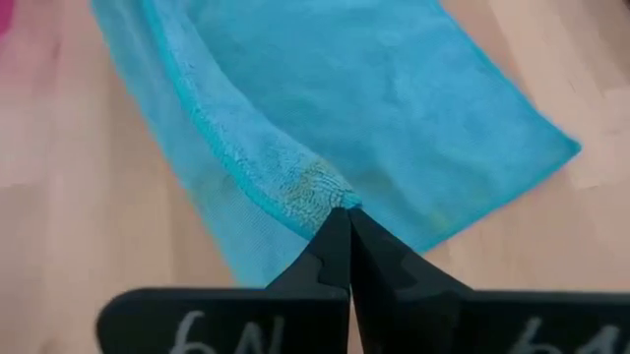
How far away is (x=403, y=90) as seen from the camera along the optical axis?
9.85 inches

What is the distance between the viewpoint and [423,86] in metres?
0.25

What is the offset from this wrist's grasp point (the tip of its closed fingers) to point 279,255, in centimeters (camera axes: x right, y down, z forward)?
(-3.3, 3.5, 11.1)

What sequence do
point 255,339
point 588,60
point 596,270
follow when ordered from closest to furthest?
1. point 255,339
2. point 596,270
3. point 588,60

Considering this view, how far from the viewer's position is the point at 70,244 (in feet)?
0.79

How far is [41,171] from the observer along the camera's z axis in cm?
26.0

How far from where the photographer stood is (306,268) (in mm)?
66

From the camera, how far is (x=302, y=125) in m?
0.25

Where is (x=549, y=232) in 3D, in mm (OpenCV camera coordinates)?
(160, 37, 213)

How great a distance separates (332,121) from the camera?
248 millimetres

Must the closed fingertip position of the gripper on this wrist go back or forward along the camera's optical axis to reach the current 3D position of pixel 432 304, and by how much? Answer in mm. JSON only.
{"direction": "back", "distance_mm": 64}

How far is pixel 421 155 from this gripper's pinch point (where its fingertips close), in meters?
0.15

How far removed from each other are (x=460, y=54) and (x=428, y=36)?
2.9cm

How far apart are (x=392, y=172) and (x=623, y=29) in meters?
0.22

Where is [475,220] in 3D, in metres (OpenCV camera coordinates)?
(0.112, 0.030, 0.218)

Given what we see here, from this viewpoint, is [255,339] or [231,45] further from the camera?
[231,45]

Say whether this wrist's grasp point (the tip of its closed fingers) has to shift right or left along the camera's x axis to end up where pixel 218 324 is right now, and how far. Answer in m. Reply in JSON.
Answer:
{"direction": "left", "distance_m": 0.021}

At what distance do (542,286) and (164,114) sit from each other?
30.0 centimetres

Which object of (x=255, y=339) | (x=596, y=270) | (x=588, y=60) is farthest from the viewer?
(x=588, y=60)

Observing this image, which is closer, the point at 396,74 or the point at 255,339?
the point at 255,339

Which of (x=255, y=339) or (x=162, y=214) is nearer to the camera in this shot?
(x=255, y=339)

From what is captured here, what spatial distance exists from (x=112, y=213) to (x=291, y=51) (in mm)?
192

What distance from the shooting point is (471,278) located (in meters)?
0.21

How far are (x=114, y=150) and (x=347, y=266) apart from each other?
0.849 ft

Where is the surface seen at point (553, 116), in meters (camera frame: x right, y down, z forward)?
(0.179, -0.045, 0.235)

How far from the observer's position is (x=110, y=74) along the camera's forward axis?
283 mm

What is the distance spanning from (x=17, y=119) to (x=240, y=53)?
8.07 inches
